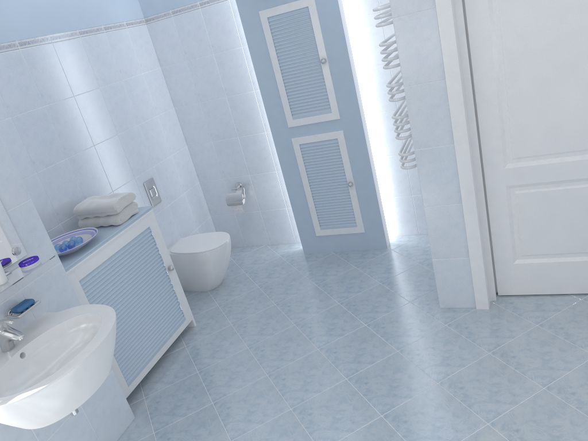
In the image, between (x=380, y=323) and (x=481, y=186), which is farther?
(x=380, y=323)

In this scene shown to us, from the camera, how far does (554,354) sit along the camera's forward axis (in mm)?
2483

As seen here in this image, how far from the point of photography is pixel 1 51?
282cm

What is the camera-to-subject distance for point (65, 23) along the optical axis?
3258 millimetres

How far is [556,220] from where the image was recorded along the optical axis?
8.91 ft

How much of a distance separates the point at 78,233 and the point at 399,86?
2095 millimetres

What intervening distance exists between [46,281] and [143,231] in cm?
84

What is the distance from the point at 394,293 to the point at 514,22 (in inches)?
68.2

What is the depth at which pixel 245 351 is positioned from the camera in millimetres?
3148

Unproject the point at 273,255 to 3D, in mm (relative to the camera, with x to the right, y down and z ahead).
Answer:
(-172, 298, 4302)

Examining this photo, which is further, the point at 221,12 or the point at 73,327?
the point at 221,12

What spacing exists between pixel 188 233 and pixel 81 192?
1160 mm

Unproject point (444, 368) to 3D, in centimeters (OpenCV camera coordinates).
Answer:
(76, 75, 258)

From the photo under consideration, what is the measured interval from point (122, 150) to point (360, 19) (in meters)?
1.89

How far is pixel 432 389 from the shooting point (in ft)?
8.12

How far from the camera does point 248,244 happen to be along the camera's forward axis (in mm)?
4602

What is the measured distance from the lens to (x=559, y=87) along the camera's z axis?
7.99ft

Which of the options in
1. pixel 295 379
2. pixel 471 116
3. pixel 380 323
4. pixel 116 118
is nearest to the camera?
pixel 471 116

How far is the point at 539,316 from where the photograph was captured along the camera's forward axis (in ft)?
9.08

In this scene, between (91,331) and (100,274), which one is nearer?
(91,331)

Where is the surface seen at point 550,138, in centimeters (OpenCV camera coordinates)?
(129, -41, 255)

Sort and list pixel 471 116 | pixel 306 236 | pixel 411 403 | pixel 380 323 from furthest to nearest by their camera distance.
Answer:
pixel 306 236
pixel 380 323
pixel 471 116
pixel 411 403

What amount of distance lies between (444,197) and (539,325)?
0.84 meters
